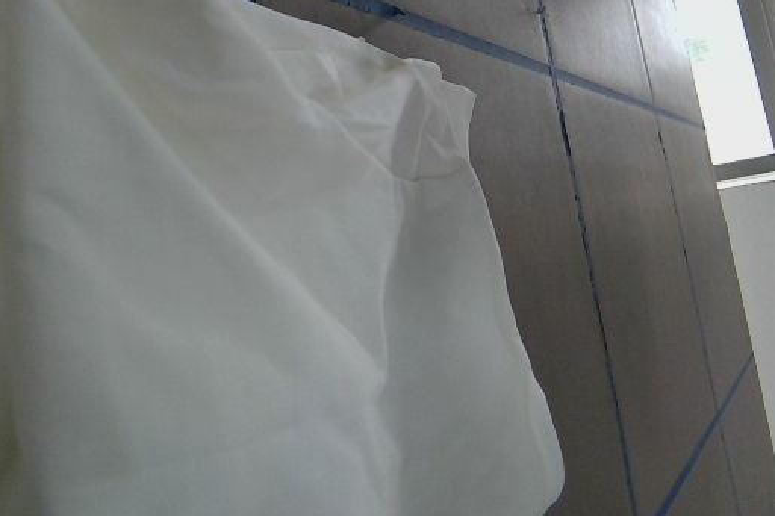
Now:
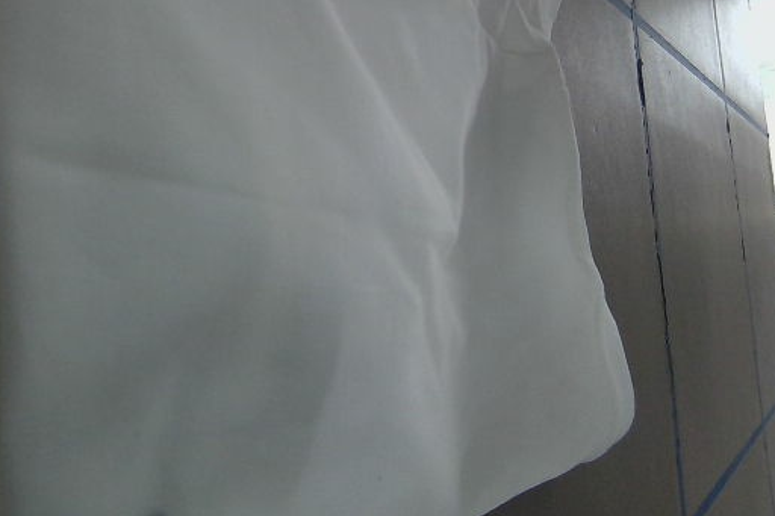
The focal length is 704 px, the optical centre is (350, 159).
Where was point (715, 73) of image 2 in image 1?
[642, 90]
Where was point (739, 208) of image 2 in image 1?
[677, 213]
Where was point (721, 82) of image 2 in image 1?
[649, 96]
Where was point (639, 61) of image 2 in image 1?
[561, 113]
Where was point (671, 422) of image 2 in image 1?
[620, 447]
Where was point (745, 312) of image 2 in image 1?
[690, 313]
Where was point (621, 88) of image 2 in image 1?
[544, 148]
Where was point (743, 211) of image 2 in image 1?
[682, 214]
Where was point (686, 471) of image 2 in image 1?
[639, 487]
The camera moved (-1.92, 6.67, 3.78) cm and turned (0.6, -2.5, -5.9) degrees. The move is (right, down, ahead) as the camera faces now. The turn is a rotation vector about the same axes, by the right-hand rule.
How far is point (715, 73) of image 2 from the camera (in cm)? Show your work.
Same point in image 1: (642, 90)
Lens distortion: small
With the camera's turn undone = (642, 90) rotated by (-0.6, 2.5, 5.9) degrees = (684, 129)
Shift in y = 129 − 73 = 56 px
Pixels from centre = 129 − 159 = -30 px
Depth = (focal length × move down − pixels from centre × move ahead) ÷ shift = (704 × 6.67 − (-30) × 3.78) ÷ 56 = (4695.68 − (-113.4)) ÷ 56 = 4809.08 ÷ 56 = 85.9 cm
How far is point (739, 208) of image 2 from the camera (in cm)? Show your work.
Same point in image 1: (677, 213)
Lens distortion: small
With the camera's turn undone = (677, 213) rotated by (-0.6, 2.5, 5.9) degrees = (708, 257)
Shift in y = 257 − 208 = 49 px
Pixels from centre = 257 − 159 = 98 px
Depth = (focal length × move down − pixels from centre × move ahead) ÷ shift = (704 × 6.67 − 98 × 3.78) ÷ 49 = (4695.68 − 370.44) ÷ 49 = 4325.24 ÷ 49 = 88.3 cm
